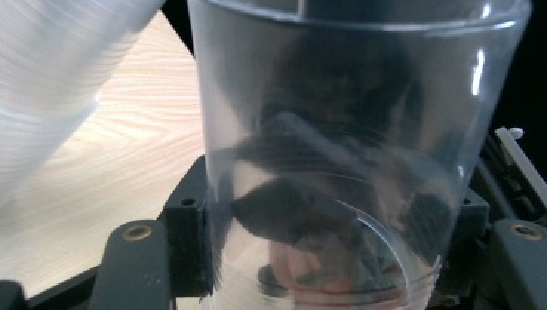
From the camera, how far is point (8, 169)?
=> ~14.6 centimeters
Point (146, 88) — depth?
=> ~37.4 centimeters
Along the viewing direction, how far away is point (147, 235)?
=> ~6.9 centimeters
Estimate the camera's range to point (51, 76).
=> ~11.9 centimeters
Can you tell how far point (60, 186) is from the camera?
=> ~22.0 centimeters
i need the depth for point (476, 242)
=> ~7.3 centimeters
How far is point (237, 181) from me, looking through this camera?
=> ~6.6 centimeters
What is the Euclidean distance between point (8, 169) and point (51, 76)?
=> ~5.8 centimeters
